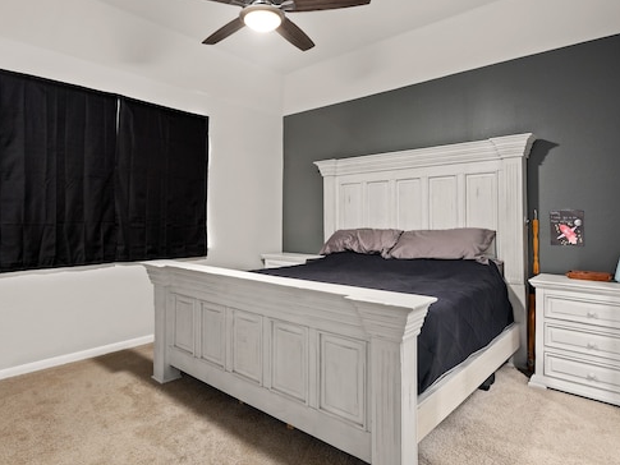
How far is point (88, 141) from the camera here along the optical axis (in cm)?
315

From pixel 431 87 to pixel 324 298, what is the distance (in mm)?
2825

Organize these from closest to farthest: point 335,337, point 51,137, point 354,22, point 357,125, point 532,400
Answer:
point 335,337
point 532,400
point 51,137
point 354,22
point 357,125

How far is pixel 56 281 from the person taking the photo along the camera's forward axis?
3050 millimetres

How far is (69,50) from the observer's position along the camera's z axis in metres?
3.03

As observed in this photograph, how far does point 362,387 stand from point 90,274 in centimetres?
261

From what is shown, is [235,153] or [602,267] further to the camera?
[235,153]

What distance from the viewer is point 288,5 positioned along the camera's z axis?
2.30m

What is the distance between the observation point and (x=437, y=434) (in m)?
2.07

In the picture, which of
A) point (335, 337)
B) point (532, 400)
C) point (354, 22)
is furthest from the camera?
point (354, 22)

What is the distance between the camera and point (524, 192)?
3128mm

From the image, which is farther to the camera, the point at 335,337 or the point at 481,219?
the point at 481,219

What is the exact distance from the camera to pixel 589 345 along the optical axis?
251 centimetres

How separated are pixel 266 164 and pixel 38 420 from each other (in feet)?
10.8

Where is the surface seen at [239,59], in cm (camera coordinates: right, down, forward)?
(-78, -191, 430)

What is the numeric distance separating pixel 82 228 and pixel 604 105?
4.02m

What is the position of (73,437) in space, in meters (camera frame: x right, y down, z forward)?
(-1.19, 1.02, 2.00)

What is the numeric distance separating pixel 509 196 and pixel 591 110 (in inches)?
31.6

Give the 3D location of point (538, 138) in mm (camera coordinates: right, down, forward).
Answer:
(1776, -734, 3124)

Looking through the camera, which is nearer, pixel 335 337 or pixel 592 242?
pixel 335 337

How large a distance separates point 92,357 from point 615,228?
4.03 m

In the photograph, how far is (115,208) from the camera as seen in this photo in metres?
3.35

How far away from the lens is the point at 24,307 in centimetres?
289
